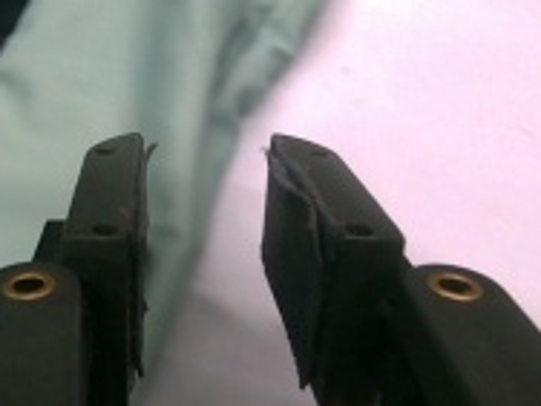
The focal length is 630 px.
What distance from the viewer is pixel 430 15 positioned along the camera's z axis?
179 millimetres

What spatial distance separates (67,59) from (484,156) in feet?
0.320

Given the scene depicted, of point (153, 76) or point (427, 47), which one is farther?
point (427, 47)

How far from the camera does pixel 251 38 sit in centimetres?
15.2

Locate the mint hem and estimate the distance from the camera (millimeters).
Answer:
(153, 10), 135 millimeters

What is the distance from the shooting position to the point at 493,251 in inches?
5.58

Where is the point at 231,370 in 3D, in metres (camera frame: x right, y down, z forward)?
(-0.008, 0.030, 0.116)

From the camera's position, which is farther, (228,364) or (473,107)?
(473,107)

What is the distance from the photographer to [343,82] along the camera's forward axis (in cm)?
16.1

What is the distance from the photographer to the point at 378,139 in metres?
0.153

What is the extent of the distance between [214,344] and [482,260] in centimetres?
6.0

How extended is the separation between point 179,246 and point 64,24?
6.2 centimetres

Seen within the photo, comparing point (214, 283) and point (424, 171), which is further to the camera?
point (424, 171)

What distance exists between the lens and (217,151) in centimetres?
12.9

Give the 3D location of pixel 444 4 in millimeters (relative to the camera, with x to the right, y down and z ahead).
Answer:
(47, -56, 182)

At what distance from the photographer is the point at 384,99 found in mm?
160

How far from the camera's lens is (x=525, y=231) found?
146mm
